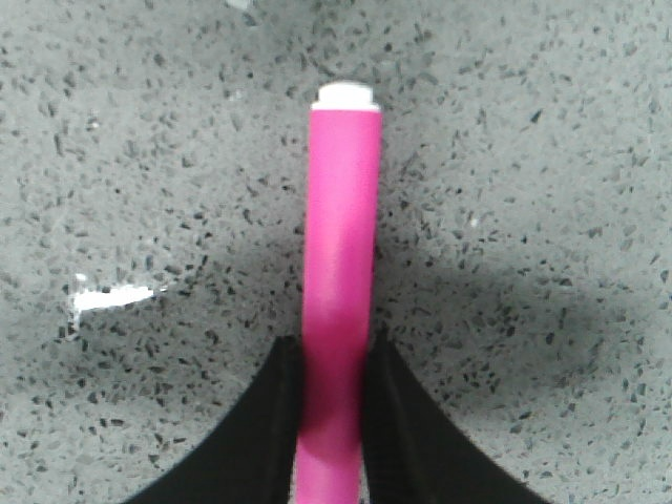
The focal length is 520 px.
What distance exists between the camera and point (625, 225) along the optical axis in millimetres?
132

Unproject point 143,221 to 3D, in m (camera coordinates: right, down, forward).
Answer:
(-0.045, -0.002, 0.122)

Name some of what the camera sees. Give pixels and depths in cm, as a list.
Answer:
- pen (340, 295): 10.1 cm

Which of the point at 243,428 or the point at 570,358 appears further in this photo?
the point at 570,358

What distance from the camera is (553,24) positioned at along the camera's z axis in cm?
12.4

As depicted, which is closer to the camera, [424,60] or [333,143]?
[333,143]

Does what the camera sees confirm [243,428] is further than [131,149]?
No

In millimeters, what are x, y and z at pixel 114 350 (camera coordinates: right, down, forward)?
(-53, 29, 126)

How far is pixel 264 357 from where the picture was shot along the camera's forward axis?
0.128 metres

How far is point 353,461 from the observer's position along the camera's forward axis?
0.110 m

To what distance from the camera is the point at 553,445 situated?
13.8 cm

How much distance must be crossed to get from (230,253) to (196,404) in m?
0.039

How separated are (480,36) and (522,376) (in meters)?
0.086

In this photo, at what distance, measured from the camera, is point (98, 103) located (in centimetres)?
11.8

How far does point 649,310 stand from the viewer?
0.135 metres

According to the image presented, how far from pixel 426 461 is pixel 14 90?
114 mm

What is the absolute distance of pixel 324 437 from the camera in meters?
0.108

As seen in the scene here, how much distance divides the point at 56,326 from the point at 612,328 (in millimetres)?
138
